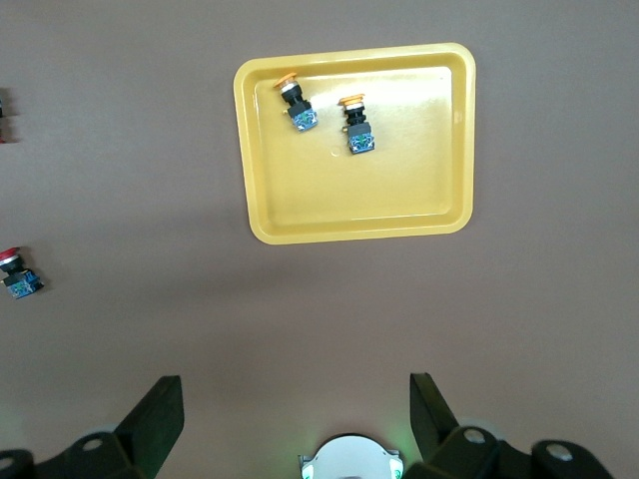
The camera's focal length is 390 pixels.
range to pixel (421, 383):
0.138 metres
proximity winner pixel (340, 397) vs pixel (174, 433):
pixel (174, 433)
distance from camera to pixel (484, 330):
0.643 metres
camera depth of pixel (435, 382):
0.671 metres
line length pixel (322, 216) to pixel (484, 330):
0.332 metres
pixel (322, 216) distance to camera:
0.602 metres
